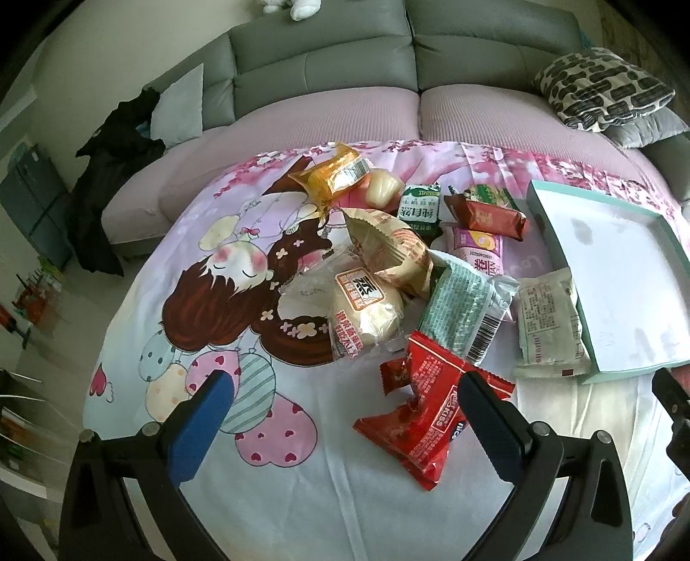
Estimate the camera's range to the red packet near [431, 414].
Answer:
5.0 inches
Estimate the camera's range to point [335, 224].
Answer:
11.4 inches
Estimate the camera's range to point [490, 169].
Answer:
11.8 inches
Estimate the camera's range to point [362, 74].
Answer:
27.6 inches
Estimate the camera's range to point [374, 496].
Answer:
5.4 inches
Estimate the camera's range to point [468, 96].
Answer:
20.1 inches
Range to point [377, 496]?
Answer:
5.4 inches
